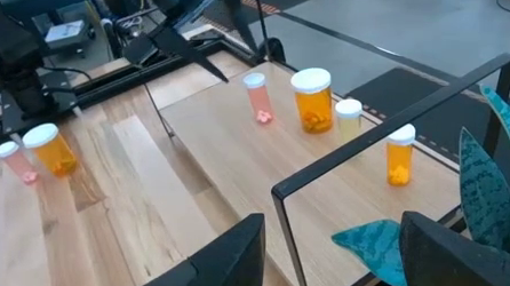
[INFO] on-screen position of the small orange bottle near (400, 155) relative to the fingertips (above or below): above
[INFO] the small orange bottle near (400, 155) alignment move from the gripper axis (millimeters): right: 84, down: 56
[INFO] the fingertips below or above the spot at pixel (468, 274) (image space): above
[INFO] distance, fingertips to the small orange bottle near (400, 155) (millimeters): 250
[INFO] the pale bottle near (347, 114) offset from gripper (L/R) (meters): right: 0.04
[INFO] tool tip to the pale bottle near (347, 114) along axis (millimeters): 264
